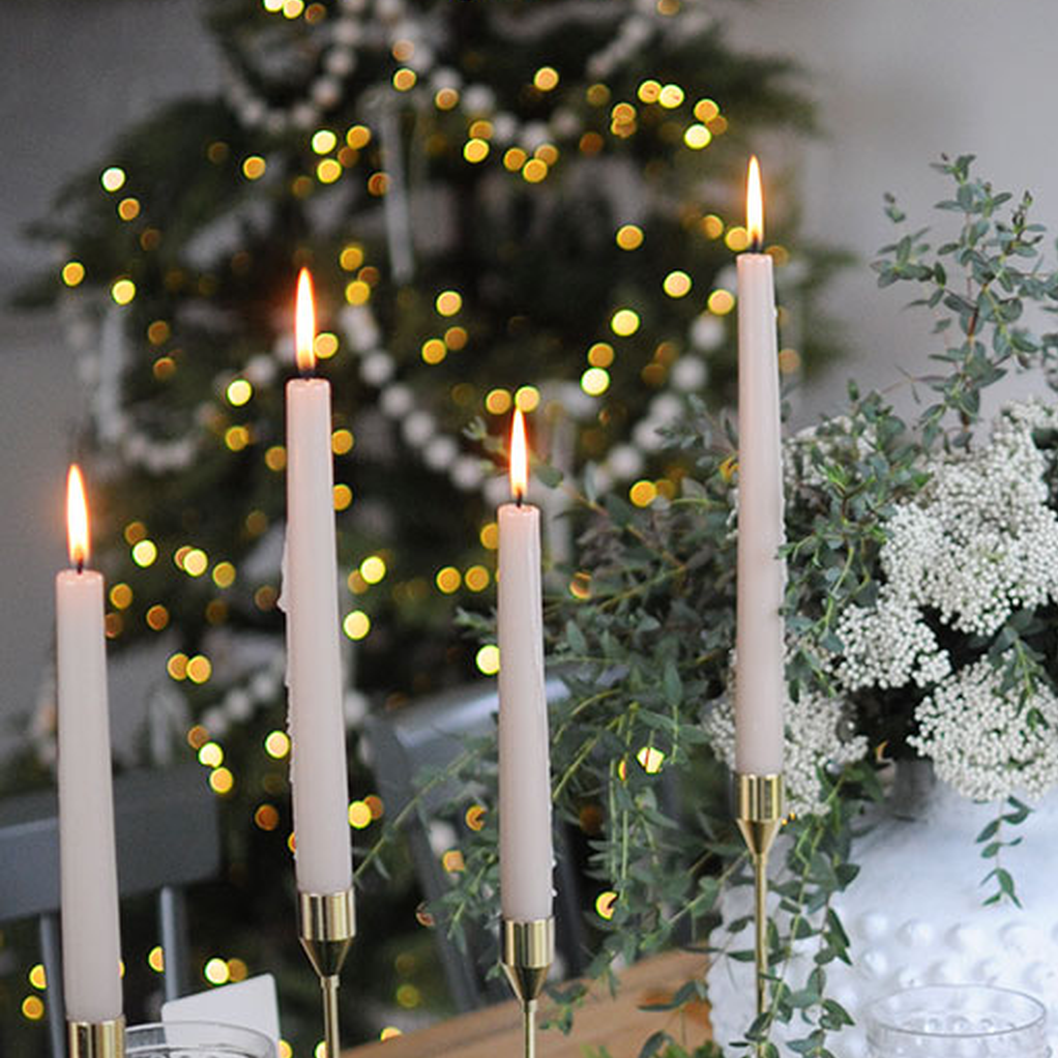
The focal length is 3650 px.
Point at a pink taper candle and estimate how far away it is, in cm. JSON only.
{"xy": [756, 514], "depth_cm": 168.6}
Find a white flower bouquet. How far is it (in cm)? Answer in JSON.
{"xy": [1001, 572], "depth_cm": 178.2}
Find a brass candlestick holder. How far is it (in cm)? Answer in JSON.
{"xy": [756, 841], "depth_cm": 169.8}
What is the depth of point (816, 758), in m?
1.830
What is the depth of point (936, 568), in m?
1.788
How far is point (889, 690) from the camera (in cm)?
186.9
